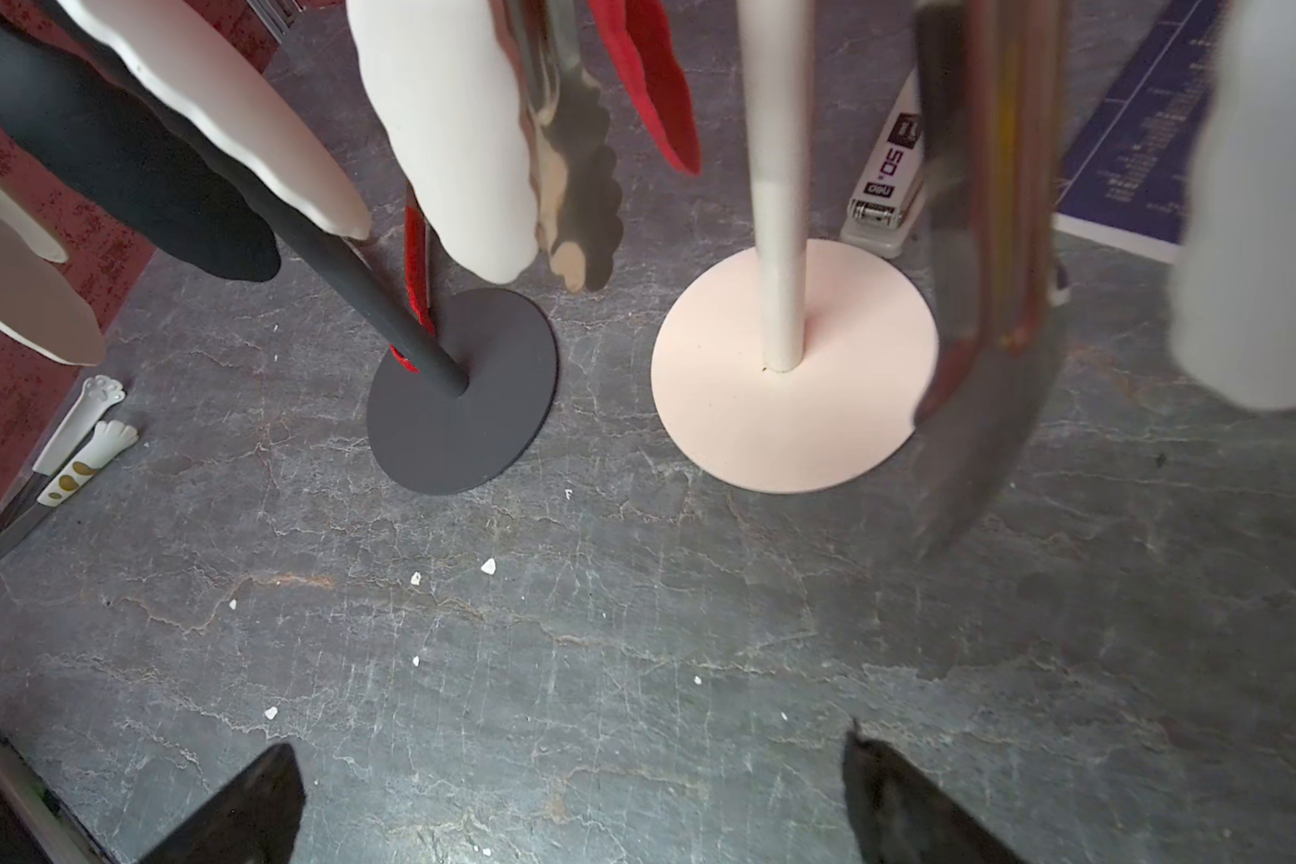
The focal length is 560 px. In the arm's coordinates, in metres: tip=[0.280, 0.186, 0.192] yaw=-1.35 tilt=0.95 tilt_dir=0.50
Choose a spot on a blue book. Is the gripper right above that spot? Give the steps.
Blue book: at (1124, 169)
Where the gripper would land: (717, 761)
Offset right in the picture ≈ 0.214 m
Offset up in the picture ≈ 0.237 m
Picture right, in the arm's axes = (cos(yaw), sin(yaw)) = (cos(-1.35), sin(-1.35)) = (0.219, -0.976)
Picture up, in the arm's axes = (-sin(yaw), cos(yaw)) = (0.976, 0.219)
Move = offset right × picture right + offset up × picture up = 0.214 × (0.219, -0.976) + 0.237 × (0.976, 0.219) = (0.278, -0.157) m
Target = tip + move = (0.280, 0.186) + (0.278, -0.157) = (0.558, 0.029) m
Length of the move = √(0.278² + (-0.157)²) = 0.319 m
Lined up (within 0.02 m)? 0.319 ≥ 0.02, so no
